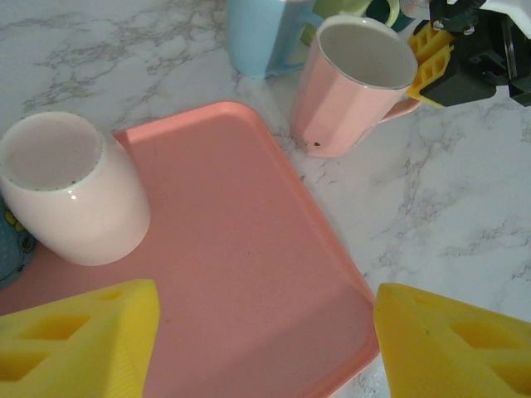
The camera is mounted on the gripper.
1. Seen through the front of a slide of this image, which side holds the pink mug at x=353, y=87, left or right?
Right
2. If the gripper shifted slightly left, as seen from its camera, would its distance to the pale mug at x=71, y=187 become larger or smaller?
Smaller
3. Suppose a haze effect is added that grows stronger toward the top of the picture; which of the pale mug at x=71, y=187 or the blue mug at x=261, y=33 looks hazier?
The blue mug
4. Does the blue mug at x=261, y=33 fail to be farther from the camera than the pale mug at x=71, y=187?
No
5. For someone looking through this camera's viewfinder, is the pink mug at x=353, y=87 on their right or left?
Right
